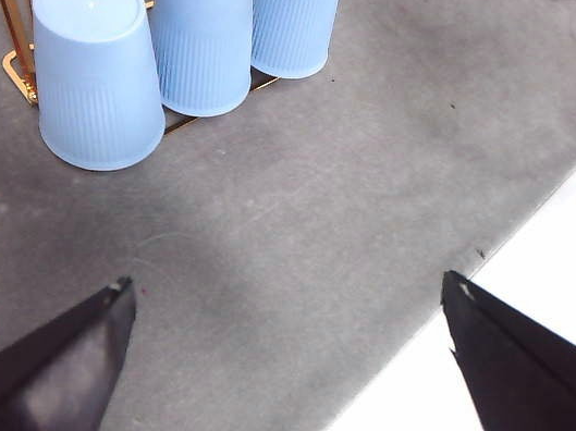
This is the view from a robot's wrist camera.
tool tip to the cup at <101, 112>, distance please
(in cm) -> 21.0
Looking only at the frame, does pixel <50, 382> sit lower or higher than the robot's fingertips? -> lower
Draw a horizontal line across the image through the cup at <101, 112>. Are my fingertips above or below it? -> below
